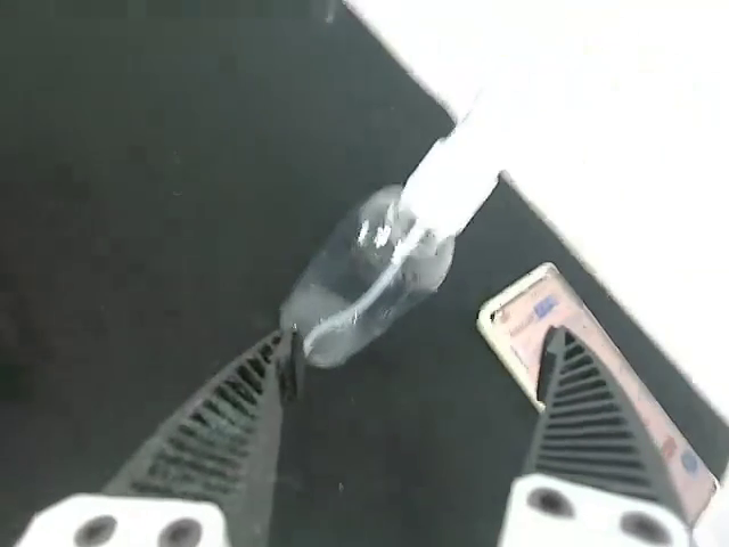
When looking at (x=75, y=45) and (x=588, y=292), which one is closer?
(x=75, y=45)

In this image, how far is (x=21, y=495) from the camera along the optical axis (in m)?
0.168

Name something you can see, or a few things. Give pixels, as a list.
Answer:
- bottle (365, 275)

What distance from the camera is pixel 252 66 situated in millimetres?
307

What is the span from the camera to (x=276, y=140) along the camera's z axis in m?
0.289

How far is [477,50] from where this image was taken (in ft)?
1.263

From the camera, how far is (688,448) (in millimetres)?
361

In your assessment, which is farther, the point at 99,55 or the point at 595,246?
the point at 595,246

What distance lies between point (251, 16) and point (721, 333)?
1.360 feet

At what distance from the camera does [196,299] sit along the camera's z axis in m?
0.224

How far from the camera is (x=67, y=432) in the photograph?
0.598 ft

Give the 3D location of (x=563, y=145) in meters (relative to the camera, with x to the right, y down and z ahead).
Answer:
(0.154, -0.091, 0.390)

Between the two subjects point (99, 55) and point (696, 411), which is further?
point (696, 411)

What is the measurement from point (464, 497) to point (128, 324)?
0.548 feet

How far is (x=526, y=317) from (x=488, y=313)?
0.095 feet

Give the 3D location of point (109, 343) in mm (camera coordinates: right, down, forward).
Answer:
(-96, 30, 202)

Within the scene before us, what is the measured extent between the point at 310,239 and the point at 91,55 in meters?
0.144

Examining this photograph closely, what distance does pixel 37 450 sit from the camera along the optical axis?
17.6 cm
